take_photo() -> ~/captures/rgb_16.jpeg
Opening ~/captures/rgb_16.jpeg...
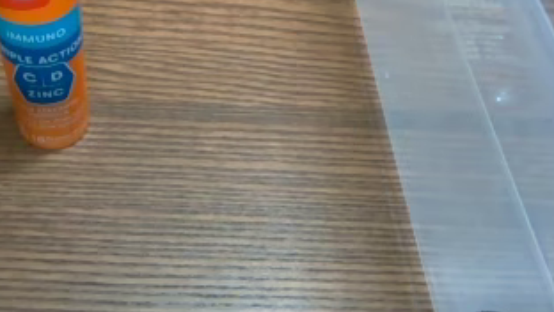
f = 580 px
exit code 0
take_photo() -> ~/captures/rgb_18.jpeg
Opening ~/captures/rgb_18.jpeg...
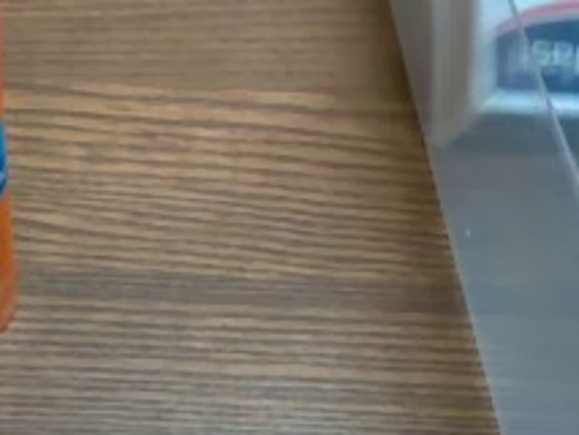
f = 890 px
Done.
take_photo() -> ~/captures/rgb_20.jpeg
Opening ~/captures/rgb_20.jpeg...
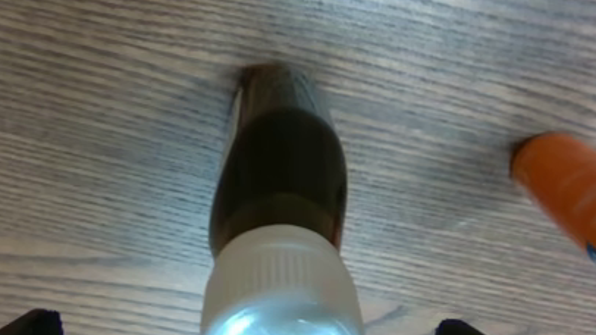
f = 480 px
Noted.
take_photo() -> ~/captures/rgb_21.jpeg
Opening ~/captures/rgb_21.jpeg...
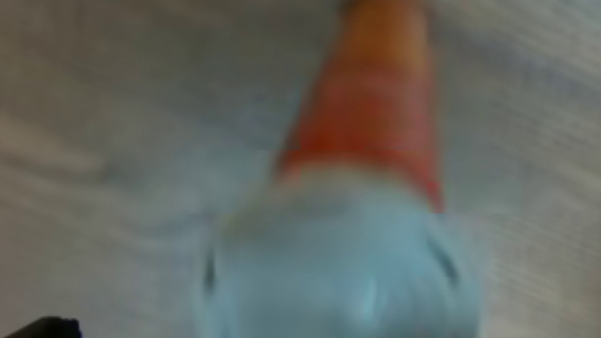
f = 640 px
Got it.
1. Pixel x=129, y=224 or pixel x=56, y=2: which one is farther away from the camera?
pixel x=129, y=224
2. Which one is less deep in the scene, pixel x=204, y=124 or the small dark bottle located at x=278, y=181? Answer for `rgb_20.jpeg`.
the small dark bottle located at x=278, y=181
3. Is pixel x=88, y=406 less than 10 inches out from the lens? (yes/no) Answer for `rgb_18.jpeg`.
yes
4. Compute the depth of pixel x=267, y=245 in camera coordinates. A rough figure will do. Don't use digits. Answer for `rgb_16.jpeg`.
eight inches
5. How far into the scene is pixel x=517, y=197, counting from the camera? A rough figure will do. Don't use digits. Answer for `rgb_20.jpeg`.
eight inches
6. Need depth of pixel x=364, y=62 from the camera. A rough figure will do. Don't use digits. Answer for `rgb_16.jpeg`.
eleven inches
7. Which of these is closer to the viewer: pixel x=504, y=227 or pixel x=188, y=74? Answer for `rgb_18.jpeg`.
pixel x=504, y=227
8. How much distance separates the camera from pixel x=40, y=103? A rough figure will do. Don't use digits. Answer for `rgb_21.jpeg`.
nine inches
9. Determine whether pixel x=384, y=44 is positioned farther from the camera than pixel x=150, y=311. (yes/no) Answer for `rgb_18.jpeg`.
yes
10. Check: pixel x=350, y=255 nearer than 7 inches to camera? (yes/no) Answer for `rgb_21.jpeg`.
yes
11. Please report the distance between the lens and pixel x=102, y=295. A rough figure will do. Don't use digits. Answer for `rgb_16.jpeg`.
seven inches
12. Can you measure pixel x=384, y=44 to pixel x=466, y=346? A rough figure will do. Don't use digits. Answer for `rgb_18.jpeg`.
five inches
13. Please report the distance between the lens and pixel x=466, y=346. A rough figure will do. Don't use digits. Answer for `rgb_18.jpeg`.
nine inches
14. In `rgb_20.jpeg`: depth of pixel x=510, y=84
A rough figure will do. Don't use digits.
seven inches
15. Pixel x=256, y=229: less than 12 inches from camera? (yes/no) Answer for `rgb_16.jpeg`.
yes
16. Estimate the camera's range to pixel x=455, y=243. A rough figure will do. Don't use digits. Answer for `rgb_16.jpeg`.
eight inches
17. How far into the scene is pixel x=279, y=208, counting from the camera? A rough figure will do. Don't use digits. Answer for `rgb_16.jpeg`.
nine inches
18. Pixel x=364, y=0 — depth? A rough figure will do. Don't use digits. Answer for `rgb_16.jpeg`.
eleven inches
